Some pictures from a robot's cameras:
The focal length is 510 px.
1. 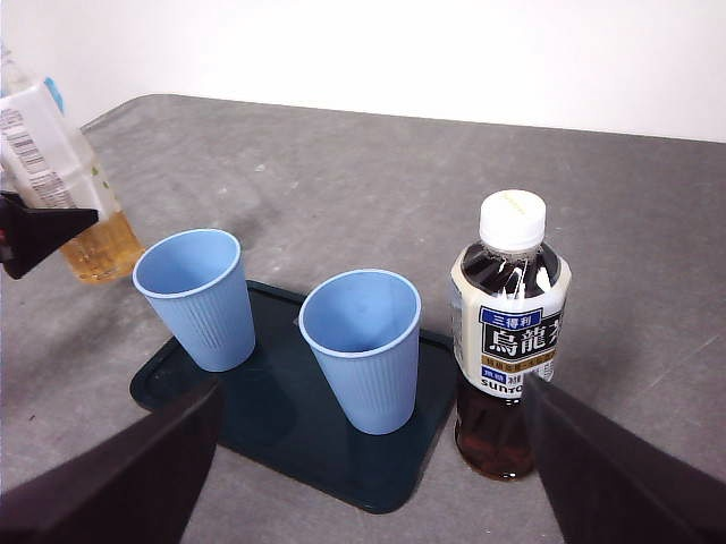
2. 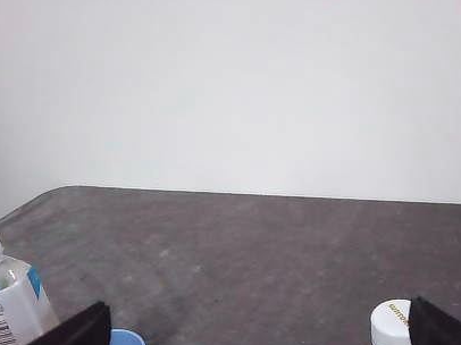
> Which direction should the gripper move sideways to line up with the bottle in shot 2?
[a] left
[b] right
a
